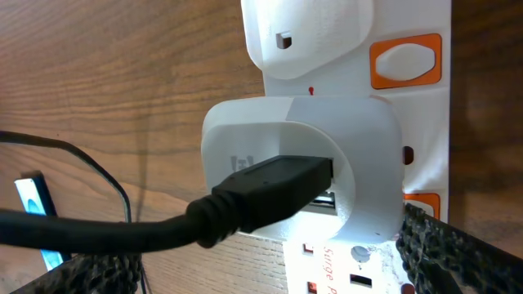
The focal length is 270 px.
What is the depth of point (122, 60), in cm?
19.2
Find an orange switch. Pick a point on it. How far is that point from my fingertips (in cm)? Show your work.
Where the fingertips would meet: pixel (258, 243), depth ≈ 9.5 cm
Orange switch: pixel (406, 60), depth ≈ 8.4 cm
Forward = object depth − fingertip depth = 8.4 − 9.5 = -1.1 cm
Right of the fingertips ≈ 4.7 cm
Down from the fingertips ≈ -6.2 cm
Total distance = √(forward² + right² + down²) = √((-1.1)² + 4.7² + (-6.2)²) = 7.9 cm
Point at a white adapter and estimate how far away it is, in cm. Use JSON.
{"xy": [359, 140], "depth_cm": 6.7}
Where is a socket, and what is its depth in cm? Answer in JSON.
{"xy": [425, 114], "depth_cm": 8.7}
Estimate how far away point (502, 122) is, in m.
0.094
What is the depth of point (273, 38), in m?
0.100
